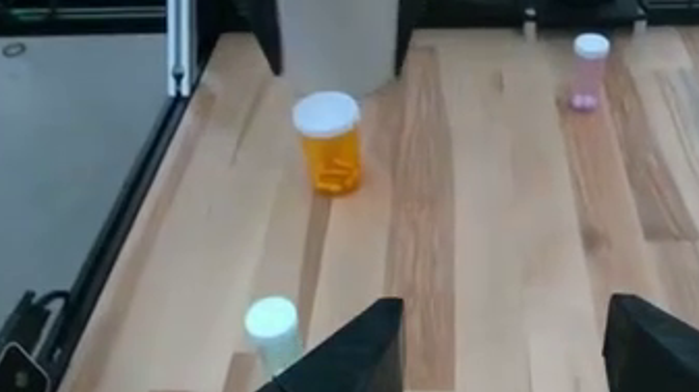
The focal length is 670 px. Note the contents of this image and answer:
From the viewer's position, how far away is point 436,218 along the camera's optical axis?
0.48 m

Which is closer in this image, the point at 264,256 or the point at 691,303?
the point at 691,303

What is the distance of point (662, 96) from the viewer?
551 millimetres

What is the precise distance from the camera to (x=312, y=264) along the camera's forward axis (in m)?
0.46

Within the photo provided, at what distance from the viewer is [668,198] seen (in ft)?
1.52

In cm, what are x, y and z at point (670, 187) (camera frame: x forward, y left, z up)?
(47.1, -23.8, 0.6)

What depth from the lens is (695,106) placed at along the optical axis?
534mm

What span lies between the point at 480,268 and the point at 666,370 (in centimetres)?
36.6

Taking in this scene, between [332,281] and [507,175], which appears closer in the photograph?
[332,281]

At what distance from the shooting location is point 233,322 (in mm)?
432

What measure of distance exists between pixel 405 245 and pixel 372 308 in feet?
1.19

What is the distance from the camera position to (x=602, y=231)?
448 mm

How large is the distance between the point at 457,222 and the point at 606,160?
134mm

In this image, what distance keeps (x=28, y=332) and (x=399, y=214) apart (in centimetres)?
23.9

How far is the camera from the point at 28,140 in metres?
2.02

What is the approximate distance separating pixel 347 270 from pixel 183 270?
110 millimetres

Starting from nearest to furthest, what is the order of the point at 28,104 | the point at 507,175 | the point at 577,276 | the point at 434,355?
1. the point at 434,355
2. the point at 577,276
3. the point at 507,175
4. the point at 28,104

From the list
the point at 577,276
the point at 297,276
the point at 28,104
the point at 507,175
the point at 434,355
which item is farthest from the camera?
the point at 28,104

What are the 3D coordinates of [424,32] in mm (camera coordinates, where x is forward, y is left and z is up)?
(663, -76, 161)

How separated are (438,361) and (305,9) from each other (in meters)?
0.29

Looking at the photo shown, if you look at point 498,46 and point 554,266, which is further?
point 498,46

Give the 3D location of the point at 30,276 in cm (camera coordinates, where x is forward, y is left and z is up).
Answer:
(47.9, 20.9, -5.4)

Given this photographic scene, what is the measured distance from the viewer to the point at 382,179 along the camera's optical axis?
0.51 meters
